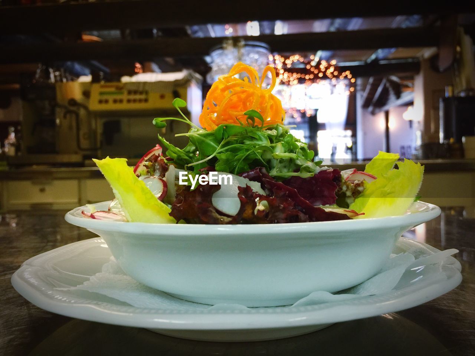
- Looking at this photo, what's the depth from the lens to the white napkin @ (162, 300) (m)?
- 0.32 m.
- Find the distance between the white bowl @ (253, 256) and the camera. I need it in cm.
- 29 cm.
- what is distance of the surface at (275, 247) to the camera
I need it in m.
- 0.29 m.
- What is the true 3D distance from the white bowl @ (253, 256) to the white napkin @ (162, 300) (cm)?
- 7 cm.
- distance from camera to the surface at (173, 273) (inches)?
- 12 in.
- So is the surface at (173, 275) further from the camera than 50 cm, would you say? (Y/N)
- N.
